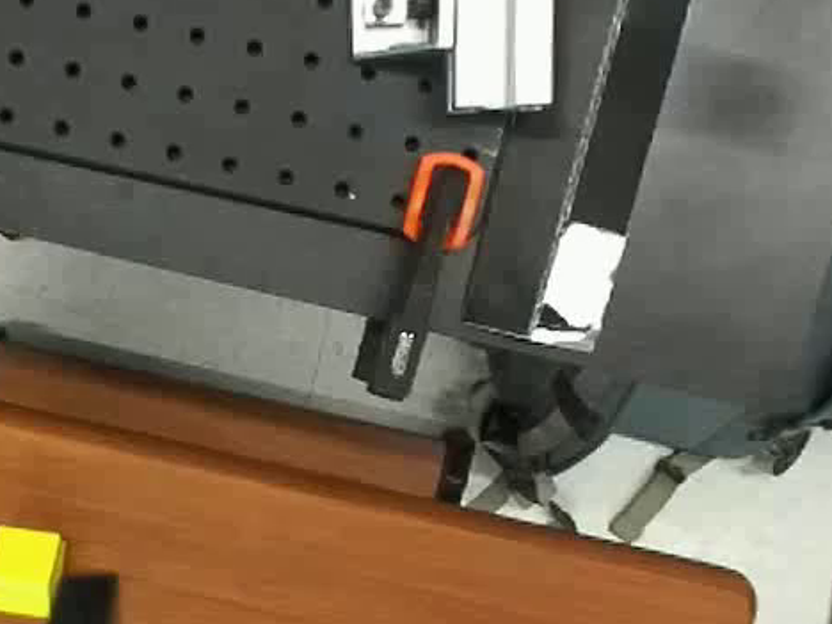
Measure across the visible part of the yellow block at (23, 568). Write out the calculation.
True size ≈ 4.3 cm
Edge pixels: (16, 618), (30, 528)
Apparent size = √((30 - 16)² + (618 - 528)²) = 91 px
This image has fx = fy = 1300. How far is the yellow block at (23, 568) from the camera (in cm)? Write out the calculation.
Distance from the camera = focal length × true size / apparent size = 1300 × 4.3 / 91 = 61.4 cm
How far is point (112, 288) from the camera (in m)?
1.35
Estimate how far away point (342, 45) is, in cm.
55.9
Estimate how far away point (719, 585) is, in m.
0.62
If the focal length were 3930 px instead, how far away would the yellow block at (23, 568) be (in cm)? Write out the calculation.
Distance from the camera = focal length × true size / apparent size = 3930 × 4.3 / 91 = 185.7 cm
